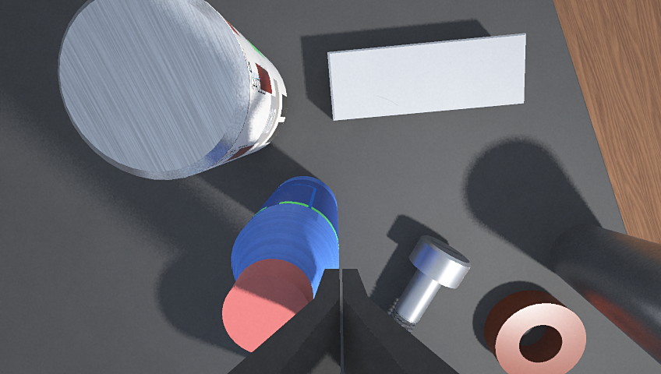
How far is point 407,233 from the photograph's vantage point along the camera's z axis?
0.25 m

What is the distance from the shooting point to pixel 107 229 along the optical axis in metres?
0.25

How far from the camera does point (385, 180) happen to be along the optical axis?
0.784 feet

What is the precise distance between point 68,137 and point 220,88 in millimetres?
188

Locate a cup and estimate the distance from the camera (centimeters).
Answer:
(615, 279), 18.7 centimeters

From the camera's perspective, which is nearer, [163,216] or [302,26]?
[302,26]

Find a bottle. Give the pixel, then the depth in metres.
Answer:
(282, 259), 0.122 metres

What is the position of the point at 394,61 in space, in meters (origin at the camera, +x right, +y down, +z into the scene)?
(0.038, -0.074, 0.192)

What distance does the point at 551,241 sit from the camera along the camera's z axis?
0.25 metres

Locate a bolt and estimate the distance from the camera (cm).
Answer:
(428, 279), 22.4 cm

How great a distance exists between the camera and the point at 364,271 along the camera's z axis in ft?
0.83

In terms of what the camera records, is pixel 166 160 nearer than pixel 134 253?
Yes

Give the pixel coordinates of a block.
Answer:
(427,76)

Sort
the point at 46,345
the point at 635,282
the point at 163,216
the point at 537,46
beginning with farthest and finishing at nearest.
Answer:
1. the point at 46,345
2. the point at 163,216
3. the point at 537,46
4. the point at 635,282

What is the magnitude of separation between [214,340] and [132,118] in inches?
8.28

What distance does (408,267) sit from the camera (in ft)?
0.83

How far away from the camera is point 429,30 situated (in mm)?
218

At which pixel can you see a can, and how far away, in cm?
(167,86), 12.1 cm

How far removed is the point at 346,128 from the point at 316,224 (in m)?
0.11

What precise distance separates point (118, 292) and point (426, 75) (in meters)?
0.28

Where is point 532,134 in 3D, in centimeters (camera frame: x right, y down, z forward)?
(14.4, -3.7, 23.1)

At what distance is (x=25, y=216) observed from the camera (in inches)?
9.75
